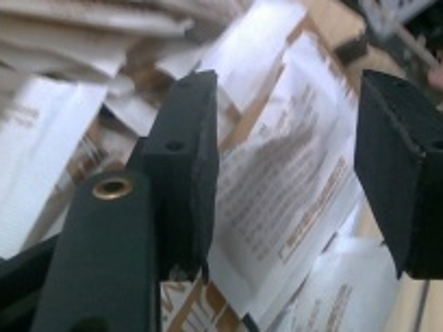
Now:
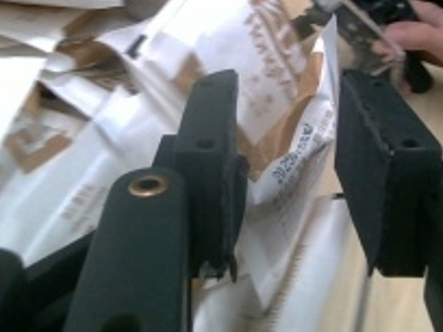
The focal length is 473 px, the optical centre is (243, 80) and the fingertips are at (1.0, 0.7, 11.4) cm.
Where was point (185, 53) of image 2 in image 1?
[237, 79]
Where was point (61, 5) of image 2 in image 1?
[124, 30]
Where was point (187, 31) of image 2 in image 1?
[239, 57]
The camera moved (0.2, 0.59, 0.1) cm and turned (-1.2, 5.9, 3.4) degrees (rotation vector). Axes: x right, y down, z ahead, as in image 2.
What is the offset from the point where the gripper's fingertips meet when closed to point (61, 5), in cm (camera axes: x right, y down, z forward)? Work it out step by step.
In image 1: (124, 30)
Lens distortion: small
Corrected for the turn = (124, 30) rotated by (1.2, -5.9, -3.4) degrees = (67, 27)
Parallax in y = 27 − 5 = 22 px
Pixels from centre = 27 − 80 = -53 px
Depth = (focal length × move down − pixels from centre × move ahead) ÷ parallax = (473 × 0.59 − (-53) × 0.1) ÷ 22 = (279.07 − (-5.3)) ÷ 22 = 284.37 ÷ 22 = 12.9 cm
Right of the camera = (x − centre x) × depth ÷ focal length = (61 − 243) × 12.9 ÷ 473 = -5.0 cm
Down from the camera = (y − centre y) × depth ÷ focal length = (5 − 80) × 12.9 ÷ 473 = -2.0 cm
Offset = (right, down, depth) − fingertips = (-5.0, -2.0, 12.9) − (1.0, 0.7, 11.4) = (-6.0, -2.7, 1.5) cm
Is that point where the fingertips would close? no
